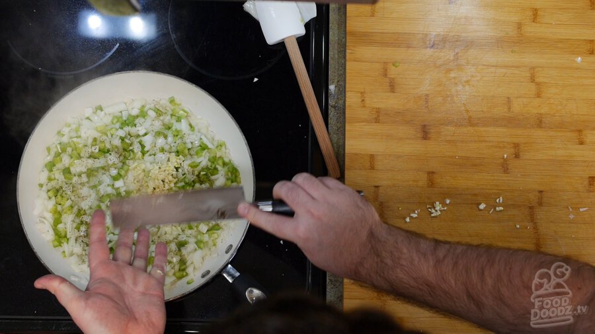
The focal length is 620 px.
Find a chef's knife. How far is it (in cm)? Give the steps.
Pixel: (185, 206)
Endpoints: (110, 210), (284, 202)
Size in the image = sqrt((284 - 110)^2 + (210 - 202)^2) = 174 px
True size ≈ 21.5 cm
Distance = focal length * true size / size in the image = 620 * 21.5 / 174 = 76.6 cm
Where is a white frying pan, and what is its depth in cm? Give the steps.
Pixel: (116, 95)
Endpoints: (26, 148), (252, 180)
Size in the image = sqrt((252 - 26)^2 + (180 - 148)^2) = 228 px
True size ≈ 29.4 cm
Distance = focal length * true size / size in the image = 620 * 29.4 / 228 = 79.9 cm
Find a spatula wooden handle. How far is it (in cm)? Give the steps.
Pixel: (312, 107)
Endpoints: (288, 37), (336, 178)
Size in the image = sqrt((336 - 288)^2 + (178 - 37)^2) = 149 px
True size ≈ 19.6 cm
Distance = focal length * true size / size in the image = 620 * 19.6 / 149 = 81.6 cm
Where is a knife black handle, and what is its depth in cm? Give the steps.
Pixel: (281, 206)
Endpoints: (258, 208), (363, 194)
Size in the image = sqrt((363 - 258)^2 + (208 - 194)^2) = 106 px
True size ≈ 12.5 cm
Distance = focal length * true size / size in the image = 620 * 12.5 / 106 = 73.1 cm
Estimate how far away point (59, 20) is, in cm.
84.9
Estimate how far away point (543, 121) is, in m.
0.815
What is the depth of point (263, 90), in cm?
83.7
